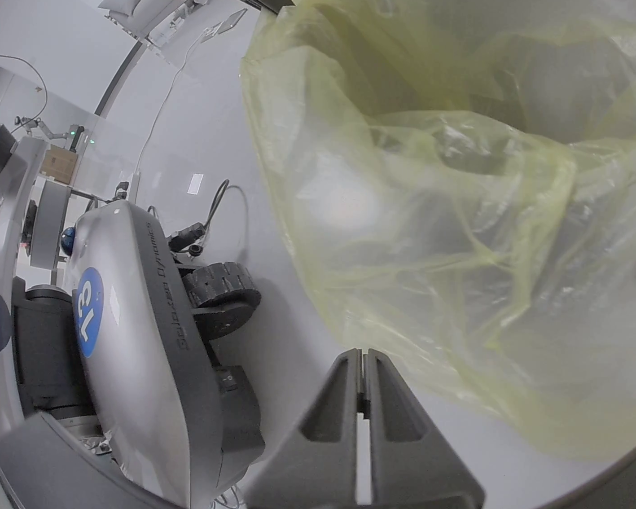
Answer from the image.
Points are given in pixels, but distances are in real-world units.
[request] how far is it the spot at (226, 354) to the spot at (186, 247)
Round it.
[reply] Somewhere around 21 cm.
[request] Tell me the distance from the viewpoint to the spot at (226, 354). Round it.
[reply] That's 43 cm.
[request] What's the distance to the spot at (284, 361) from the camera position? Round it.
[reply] Depth: 36 cm.
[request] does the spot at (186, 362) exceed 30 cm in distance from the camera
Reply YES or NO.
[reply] NO
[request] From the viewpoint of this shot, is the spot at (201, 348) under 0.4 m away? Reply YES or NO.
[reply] YES
